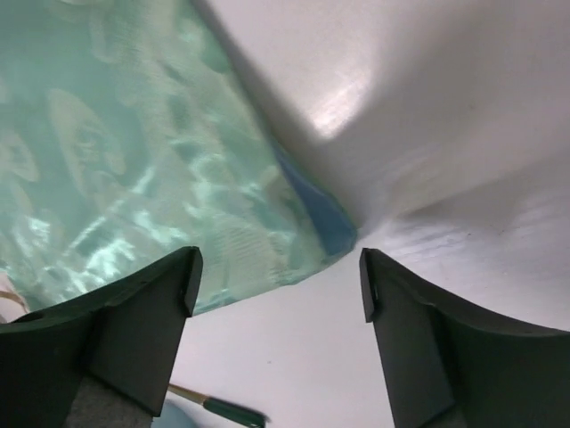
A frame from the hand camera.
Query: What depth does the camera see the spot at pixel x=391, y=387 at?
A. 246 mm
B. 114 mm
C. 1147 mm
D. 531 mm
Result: B.
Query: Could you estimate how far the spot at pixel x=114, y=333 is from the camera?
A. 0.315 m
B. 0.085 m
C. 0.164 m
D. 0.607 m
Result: B.
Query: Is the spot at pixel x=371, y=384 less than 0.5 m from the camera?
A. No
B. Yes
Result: B.
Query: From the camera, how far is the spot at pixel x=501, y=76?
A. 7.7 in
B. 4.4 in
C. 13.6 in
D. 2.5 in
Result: B.
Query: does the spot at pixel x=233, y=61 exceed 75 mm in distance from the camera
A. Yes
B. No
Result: A.
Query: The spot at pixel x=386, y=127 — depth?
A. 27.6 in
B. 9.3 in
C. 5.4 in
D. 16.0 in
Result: C.
